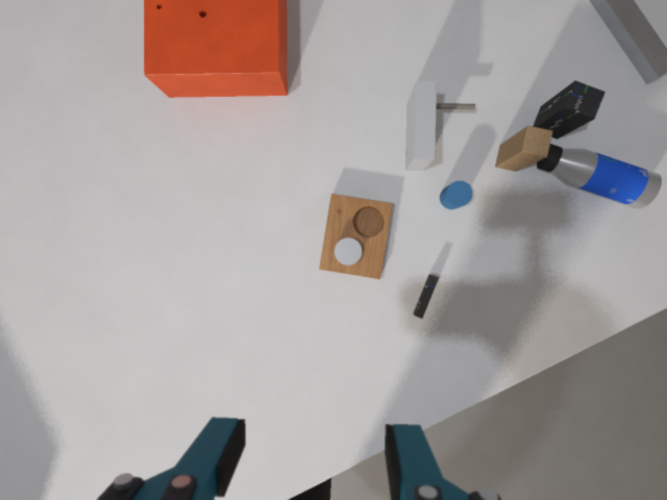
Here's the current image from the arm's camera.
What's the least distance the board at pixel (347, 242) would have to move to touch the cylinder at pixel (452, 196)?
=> approximately 6 centimetres
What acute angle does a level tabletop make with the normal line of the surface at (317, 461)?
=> approximately 90°
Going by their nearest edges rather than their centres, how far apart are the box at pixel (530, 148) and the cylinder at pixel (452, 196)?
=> approximately 5 centimetres
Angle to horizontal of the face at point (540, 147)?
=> approximately 0°
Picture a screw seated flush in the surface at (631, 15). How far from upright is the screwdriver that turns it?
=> approximately 0°
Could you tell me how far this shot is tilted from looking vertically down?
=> approximately 1°
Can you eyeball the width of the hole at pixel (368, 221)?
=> approximately 4 centimetres
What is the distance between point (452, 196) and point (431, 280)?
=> approximately 10 centimetres
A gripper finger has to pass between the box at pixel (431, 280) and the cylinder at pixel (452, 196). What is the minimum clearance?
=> approximately 8 centimetres
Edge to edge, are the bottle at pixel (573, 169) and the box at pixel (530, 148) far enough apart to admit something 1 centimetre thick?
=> yes
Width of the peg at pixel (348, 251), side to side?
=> approximately 3 centimetres
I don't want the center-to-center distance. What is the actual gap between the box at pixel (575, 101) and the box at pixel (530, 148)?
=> approximately 3 centimetres
